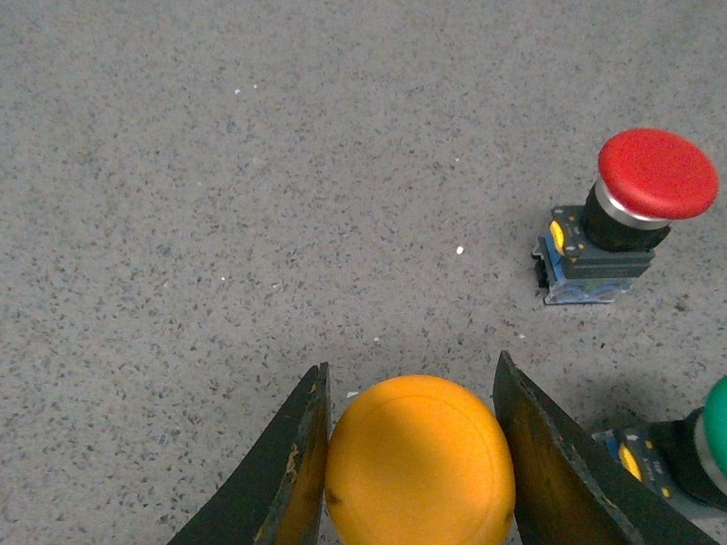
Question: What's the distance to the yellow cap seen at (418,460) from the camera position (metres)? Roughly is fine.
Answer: 0.08m

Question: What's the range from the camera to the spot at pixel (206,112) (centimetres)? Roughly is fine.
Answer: 27cm

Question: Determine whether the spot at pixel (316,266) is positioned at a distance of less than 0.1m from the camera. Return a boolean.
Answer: false

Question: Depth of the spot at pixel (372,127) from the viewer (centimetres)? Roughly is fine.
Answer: 27cm

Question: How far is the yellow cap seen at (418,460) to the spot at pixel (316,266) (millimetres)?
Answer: 145mm

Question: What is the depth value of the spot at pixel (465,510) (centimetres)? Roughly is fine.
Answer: 8cm

